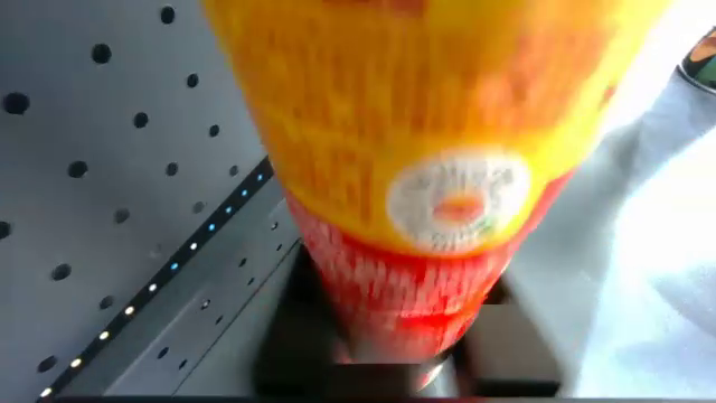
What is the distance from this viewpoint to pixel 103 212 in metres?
0.130

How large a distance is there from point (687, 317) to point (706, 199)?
0.113 metres

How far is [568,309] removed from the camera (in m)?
0.221

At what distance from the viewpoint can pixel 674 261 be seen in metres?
0.243

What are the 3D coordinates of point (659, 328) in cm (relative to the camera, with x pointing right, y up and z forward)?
(18.4, -7.4, 21.8)

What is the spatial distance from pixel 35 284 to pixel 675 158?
42.3 centimetres

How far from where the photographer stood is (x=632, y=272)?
23.7cm

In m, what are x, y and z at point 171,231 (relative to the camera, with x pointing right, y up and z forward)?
(-0.081, -0.011, 0.160)

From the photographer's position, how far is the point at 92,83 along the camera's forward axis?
0.107 m

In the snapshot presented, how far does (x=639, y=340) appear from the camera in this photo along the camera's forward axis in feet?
0.699

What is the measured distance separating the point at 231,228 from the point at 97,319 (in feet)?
0.223

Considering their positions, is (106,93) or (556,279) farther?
(556,279)

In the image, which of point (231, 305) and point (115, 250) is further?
point (231, 305)

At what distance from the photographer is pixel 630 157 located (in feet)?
0.989

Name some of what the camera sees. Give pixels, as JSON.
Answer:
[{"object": "can", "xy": [436, 144]}]

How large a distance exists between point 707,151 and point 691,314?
0.171 m

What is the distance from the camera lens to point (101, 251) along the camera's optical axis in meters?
0.134

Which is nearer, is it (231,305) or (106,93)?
(106,93)
